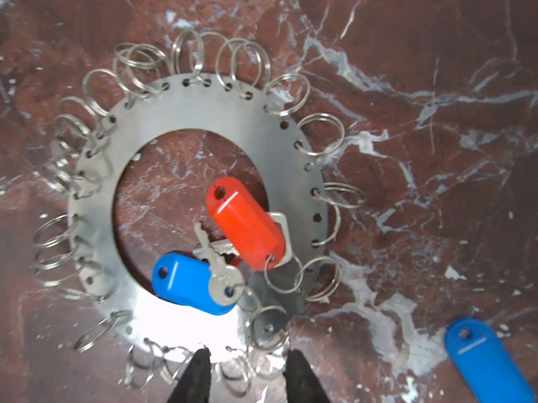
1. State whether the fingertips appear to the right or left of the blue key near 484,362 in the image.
left
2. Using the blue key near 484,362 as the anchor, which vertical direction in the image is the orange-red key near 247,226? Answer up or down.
up
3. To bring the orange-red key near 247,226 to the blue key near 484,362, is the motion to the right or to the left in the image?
right
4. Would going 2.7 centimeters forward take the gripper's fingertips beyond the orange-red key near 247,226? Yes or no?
no
